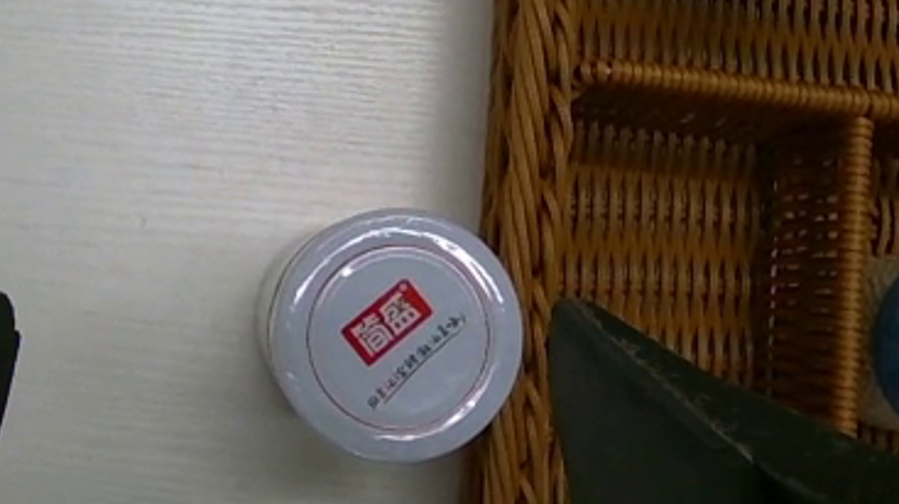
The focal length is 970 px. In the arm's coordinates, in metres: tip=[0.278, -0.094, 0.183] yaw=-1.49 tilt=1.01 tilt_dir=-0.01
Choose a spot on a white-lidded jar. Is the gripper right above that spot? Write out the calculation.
White-lidded jar: pixel (390, 329)
Going straight down, the gripper lands at: (226, 319)
Error right in the image ≈ 0.035 m
Error up in the image ≈ -0.003 m
Image right, in the arm's axes = (cos(yaw), sin(yaw)) = (cos(-1.49), sin(-1.49)) = (0.081, -0.997)
Image up, in the arm's axes = (-sin(yaw), cos(yaw)) = (0.997, 0.081)
Move = error right * image right + error up * image up = 0.035 * (0.081, -0.997) + (-0.003) * (0.997, 0.081) = (0.000, -0.035) m
Goal = tip + move = (0.278, -0.094) + (0.000, -0.035) = (0.278, -0.129) m
Distance to move = sqrt(0.000^2 + (-0.035)^2) = 0.035 m
Lined up (within 0.02 m)? 0.035 >= 0.02, so no
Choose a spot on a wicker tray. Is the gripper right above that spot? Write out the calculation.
Wicker tray: pixel (706, 152)
Going straight down, the gripper lands at: (226, 319)
Error right in the image ≈ 0.165 m
Error up in the image ≈ 0.058 m
Image right, in the arm's axes = (cos(yaw), sin(yaw)) = (cos(-1.49), sin(-1.49)) = (0.081, -0.997)
Image up, in the arm's axes = (-sin(yaw), cos(yaw)) = (0.997, 0.081)
Move = error right * image right + error up * image up = 0.165 * (0.081, -0.997) + 0.058 * (0.997, 0.081) = (0.071, -0.160) m
Goal = tip + move = (0.278, -0.094) + (0.071, -0.160) = (0.349, -0.254) m
Distance to move = sqrt(0.071^2 + (-0.160)^2) = 0.175 m
Lined up (within 0.02 m)? 0.175 >= 0.02, so no
